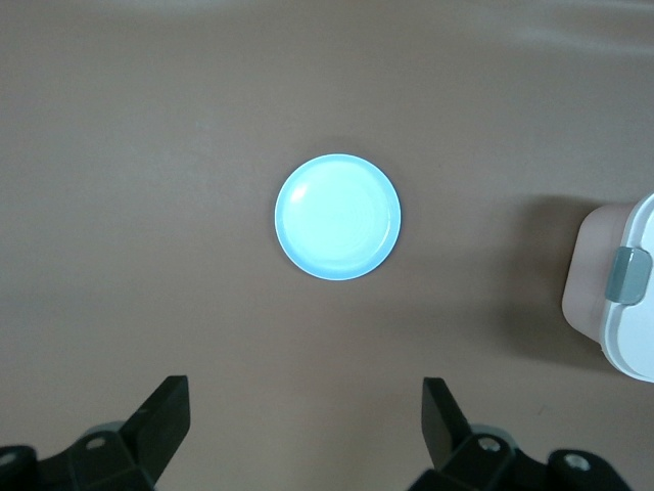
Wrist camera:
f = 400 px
Is the fingertip distance to the empty light blue plate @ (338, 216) shorter than 1 m? Format: JSON
Answer: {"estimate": true}
